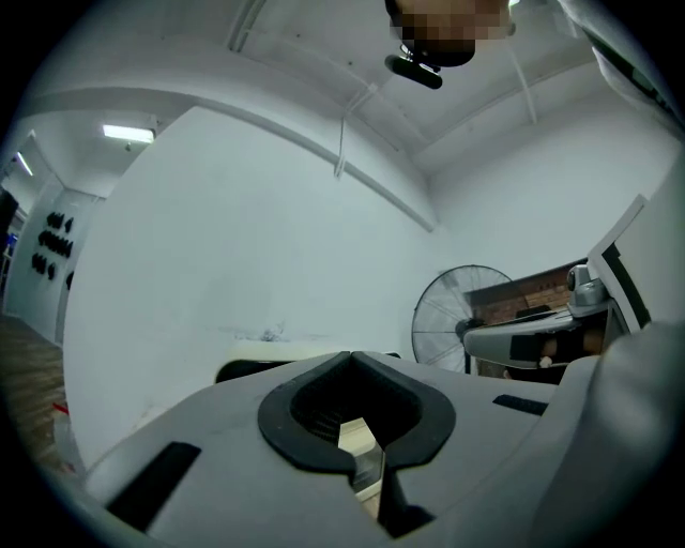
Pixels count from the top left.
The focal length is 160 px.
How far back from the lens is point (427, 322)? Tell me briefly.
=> The distance from the camera to point (427, 322) is 819 mm.
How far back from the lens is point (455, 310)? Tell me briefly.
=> The distance from the camera to point (455, 310) is 822 mm.
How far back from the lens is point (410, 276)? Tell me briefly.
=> The distance from the camera to point (410, 276) is 1151 mm.
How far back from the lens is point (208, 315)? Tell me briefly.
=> The distance from the camera to point (208, 315) is 424 mm.
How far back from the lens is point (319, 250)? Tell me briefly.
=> The distance from the camera to point (319, 250) is 746 mm.
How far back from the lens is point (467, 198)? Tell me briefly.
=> The distance from the camera to point (467, 198) is 1525 mm.
